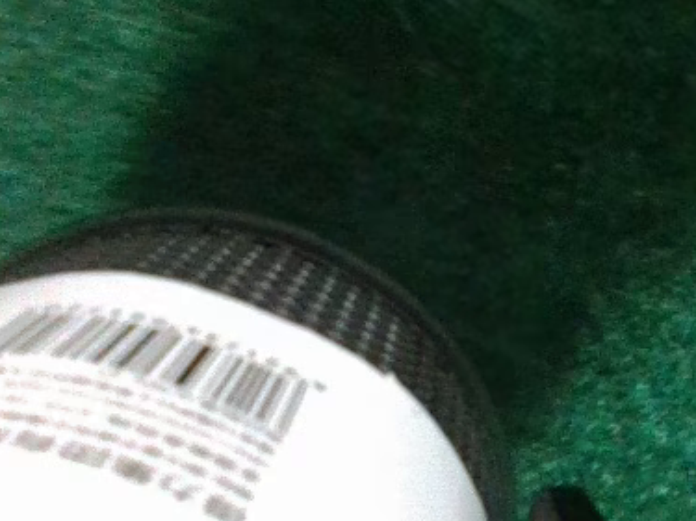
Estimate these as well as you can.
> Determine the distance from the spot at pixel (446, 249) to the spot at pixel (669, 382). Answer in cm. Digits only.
4.2
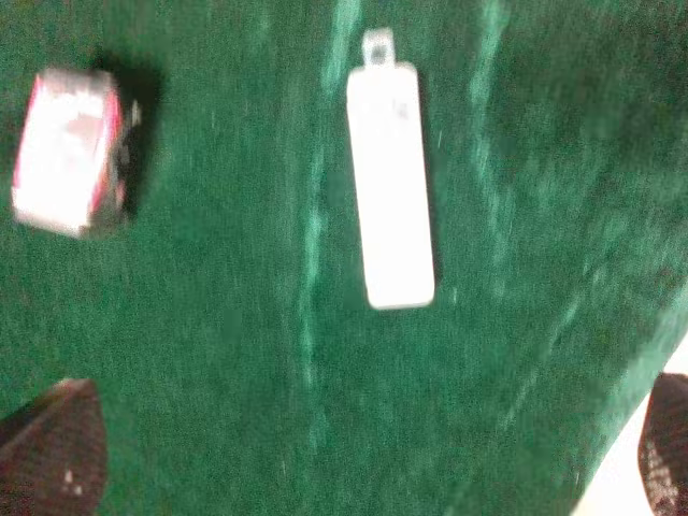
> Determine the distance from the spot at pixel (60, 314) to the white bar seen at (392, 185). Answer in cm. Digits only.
20.3
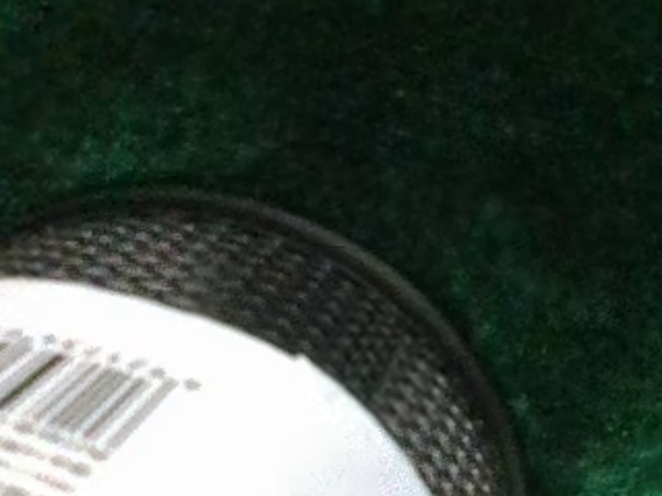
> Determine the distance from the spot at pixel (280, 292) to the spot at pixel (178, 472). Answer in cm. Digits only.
3.6
